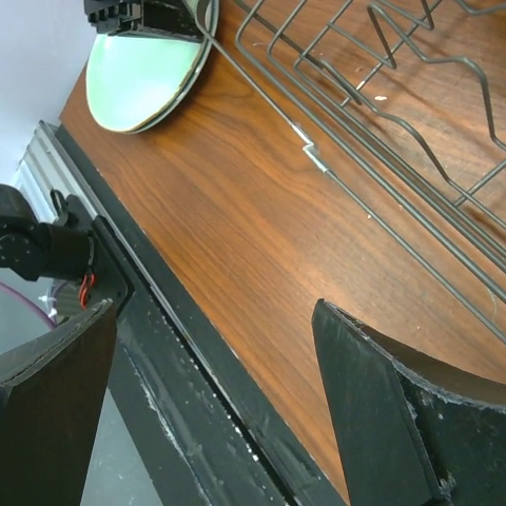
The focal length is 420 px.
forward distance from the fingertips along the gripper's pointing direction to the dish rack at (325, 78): 24.5 centimeters
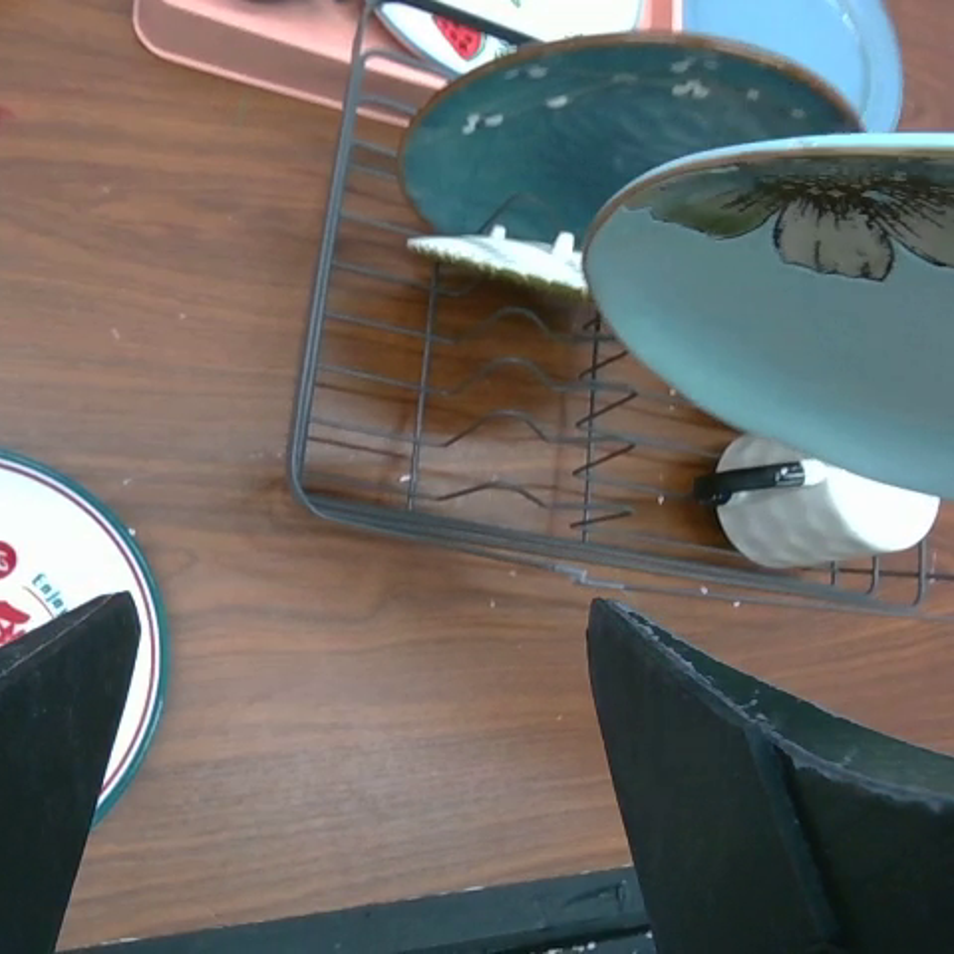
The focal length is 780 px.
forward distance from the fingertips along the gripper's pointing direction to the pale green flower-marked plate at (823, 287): 9.5 centimeters
